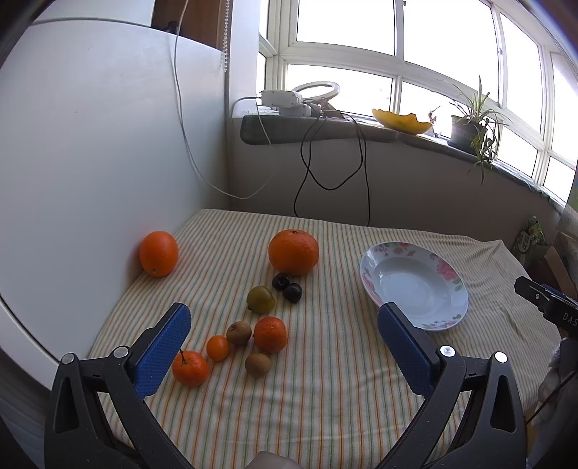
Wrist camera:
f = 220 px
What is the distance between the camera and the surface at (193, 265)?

From where the picture was taken, the surface at (193, 265) is about 32.0 cm away.

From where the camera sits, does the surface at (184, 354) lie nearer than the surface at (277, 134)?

yep

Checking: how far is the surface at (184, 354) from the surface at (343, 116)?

Straight-line distance, the surface at (184, 354) to the surface at (343, 116): 64.4 cm.

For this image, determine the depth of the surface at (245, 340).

Relative to the camera, the surface at (245, 340) sits at a depth of 21.1 cm.

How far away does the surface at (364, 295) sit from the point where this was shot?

The distance from the camera to the surface at (364, 295) is 28.4 cm.

